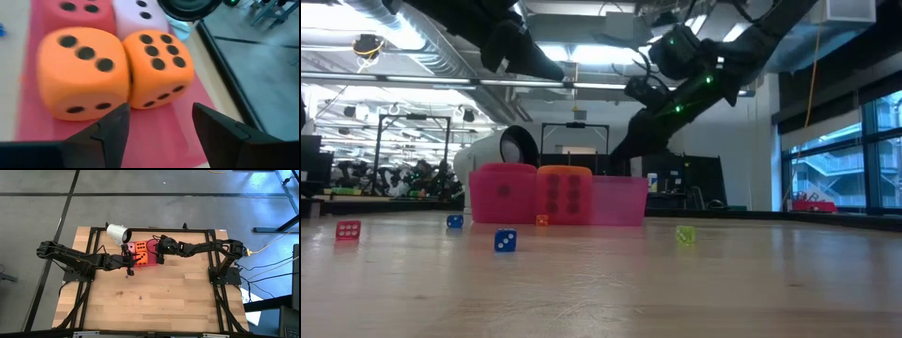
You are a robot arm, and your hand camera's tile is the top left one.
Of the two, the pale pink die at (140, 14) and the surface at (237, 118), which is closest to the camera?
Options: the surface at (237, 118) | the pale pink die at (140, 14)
the pale pink die at (140, 14)
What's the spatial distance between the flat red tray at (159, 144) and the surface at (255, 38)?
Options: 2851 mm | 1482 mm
2851 mm
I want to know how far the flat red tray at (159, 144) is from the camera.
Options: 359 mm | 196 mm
196 mm
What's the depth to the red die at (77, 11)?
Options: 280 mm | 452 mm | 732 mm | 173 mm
173 mm
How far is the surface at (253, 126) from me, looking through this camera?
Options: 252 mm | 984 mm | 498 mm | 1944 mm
252 mm
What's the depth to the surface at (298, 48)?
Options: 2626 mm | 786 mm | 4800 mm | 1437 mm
2626 mm
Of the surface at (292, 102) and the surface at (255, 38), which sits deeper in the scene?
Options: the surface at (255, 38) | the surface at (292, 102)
the surface at (255, 38)
